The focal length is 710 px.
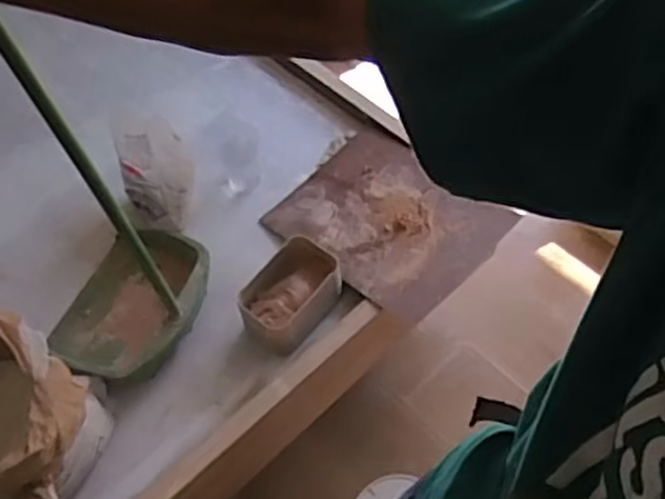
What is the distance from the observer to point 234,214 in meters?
1.39

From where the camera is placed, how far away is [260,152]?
144.7cm

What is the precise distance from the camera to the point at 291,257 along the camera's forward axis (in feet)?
4.03

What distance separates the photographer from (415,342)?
160.3cm

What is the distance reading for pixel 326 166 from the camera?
4.767ft

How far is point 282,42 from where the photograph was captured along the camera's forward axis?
0.41 meters

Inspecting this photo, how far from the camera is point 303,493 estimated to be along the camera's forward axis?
1506 millimetres

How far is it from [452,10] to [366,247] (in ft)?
3.31

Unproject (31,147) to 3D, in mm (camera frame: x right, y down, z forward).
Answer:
(-636, -212, 1516)

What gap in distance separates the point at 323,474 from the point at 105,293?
59.9cm

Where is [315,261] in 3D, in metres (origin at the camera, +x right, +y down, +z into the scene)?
(-0.031, 0.023, 1.235)

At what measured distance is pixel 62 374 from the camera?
1.00 metres

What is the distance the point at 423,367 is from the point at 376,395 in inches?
5.06

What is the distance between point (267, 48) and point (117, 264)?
96.1 cm

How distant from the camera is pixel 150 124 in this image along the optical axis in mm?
1323

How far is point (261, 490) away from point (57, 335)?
542mm

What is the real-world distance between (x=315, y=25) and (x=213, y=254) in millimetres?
960

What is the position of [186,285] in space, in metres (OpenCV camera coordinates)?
(-0.251, 0.064, 1.225)
